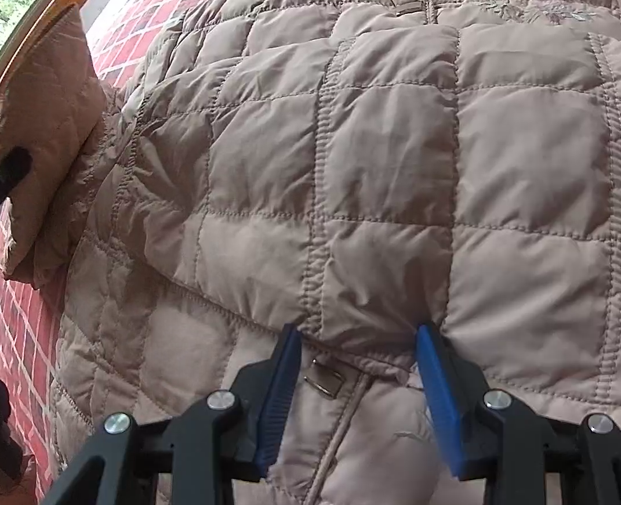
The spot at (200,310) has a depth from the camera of 167 mm.
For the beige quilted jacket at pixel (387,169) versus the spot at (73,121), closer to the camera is the beige quilted jacket at pixel (387,169).
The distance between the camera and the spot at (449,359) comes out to 94 mm.
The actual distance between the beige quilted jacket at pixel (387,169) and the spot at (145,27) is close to 408 mm.
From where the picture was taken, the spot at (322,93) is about 140 mm away.
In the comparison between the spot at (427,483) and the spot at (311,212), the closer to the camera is the spot at (427,483).
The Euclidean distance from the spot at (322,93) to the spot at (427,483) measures 154 mm.
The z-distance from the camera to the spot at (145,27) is 344 mm.
